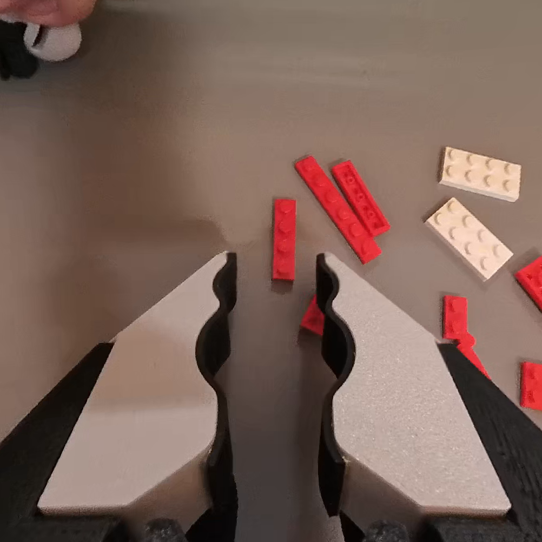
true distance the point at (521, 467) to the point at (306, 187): 5.0 inches
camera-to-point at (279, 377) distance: 5.8 inches
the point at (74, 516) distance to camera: 2.4 inches
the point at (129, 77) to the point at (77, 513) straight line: 6.7 inches
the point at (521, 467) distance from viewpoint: 2.6 inches
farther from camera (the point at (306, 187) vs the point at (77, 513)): The point at (306, 187)
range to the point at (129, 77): 7.3 inches
